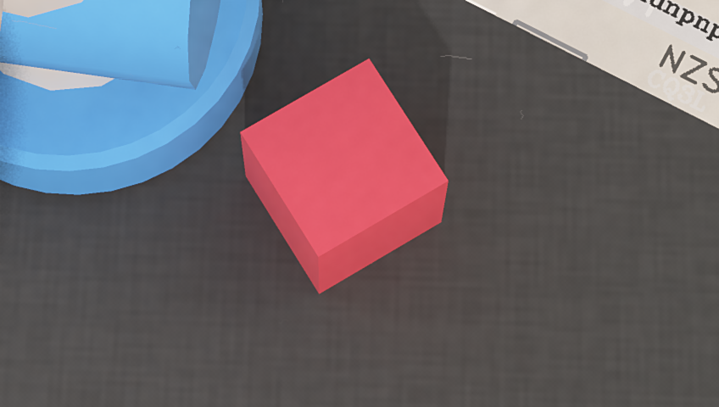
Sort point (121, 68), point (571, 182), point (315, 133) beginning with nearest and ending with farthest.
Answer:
point (121, 68)
point (315, 133)
point (571, 182)

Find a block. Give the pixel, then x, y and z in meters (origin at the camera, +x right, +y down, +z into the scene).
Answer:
[344, 175], at (-0.005, -0.009, 0.709)

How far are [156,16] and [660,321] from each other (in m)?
0.211

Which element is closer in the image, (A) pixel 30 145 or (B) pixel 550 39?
(A) pixel 30 145

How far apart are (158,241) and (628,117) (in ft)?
0.545

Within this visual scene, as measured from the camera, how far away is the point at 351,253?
72.3 cm

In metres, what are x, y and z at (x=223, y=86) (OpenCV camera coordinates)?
(-0.045, -0.038, 0.734)

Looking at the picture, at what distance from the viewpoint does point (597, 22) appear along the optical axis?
2.546 ft

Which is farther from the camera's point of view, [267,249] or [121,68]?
[267,249]

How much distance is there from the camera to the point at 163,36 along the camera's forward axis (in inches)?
25.47

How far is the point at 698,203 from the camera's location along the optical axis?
0.758 meters

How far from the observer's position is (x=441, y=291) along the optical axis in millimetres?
749

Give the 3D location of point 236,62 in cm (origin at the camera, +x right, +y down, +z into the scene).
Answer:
(-4.0, -4.7, 73.6)

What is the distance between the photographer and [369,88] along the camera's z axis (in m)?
0.717

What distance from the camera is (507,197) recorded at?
758mm

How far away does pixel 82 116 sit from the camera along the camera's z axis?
0.727 meters

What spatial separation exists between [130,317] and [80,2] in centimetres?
14.0

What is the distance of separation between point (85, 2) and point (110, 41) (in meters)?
0.016
